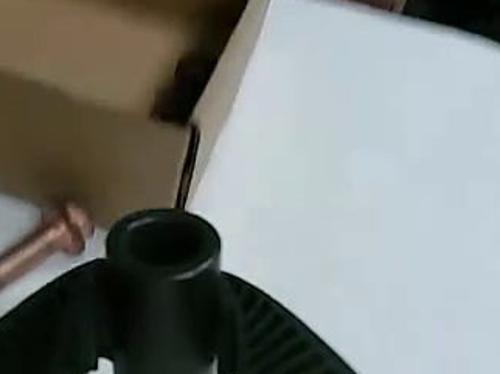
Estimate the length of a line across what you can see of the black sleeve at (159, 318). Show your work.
Physical size ≈ 1.8 cm
Edges: (118, 321), (221, 316)
Apparent size = √((221 - 118)² + (321 - 316)²) = 103 px
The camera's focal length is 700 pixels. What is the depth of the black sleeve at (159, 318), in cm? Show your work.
Distance from the camera = focal length × physical size / apparent size = 700 × 1.8 / 103 = 12.2 cm
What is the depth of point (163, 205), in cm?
23.9
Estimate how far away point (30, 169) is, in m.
0.247
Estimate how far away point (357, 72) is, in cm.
37.0
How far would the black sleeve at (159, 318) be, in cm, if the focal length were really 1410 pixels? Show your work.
Distance from the camera = focal length × physical size / apparent size = 1410 × 1.8 / 103 = 24.6 cm
